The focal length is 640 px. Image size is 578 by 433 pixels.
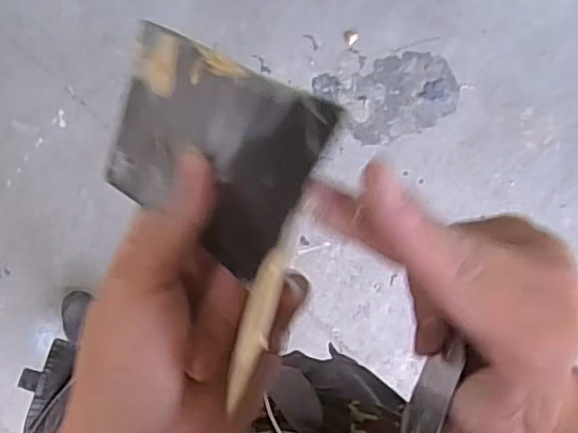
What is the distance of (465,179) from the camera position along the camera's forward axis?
1.353m

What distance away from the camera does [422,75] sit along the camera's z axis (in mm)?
1385

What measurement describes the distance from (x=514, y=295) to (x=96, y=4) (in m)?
1.299

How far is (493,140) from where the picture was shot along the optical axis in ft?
4.544

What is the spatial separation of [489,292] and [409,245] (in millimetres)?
32

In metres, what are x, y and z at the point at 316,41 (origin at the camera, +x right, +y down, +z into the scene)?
(0.054, -0.365, 1.370)

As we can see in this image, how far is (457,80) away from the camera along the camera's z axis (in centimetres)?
139.2

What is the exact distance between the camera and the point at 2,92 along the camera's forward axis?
129.7 centimetres

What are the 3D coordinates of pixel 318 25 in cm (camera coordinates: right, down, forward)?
(5.8, -39.9, 137.5)

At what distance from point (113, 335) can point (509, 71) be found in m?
1.337

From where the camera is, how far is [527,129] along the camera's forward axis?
1401mm

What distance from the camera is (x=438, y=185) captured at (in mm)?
1353

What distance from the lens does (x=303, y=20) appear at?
53.93 inches

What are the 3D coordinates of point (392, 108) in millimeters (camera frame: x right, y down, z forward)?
(209, -221, 1364)

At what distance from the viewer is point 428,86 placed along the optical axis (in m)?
1.383

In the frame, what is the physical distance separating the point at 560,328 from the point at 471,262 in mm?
42

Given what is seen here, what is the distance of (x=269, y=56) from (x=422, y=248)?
1193 mm

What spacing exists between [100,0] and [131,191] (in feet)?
3.866
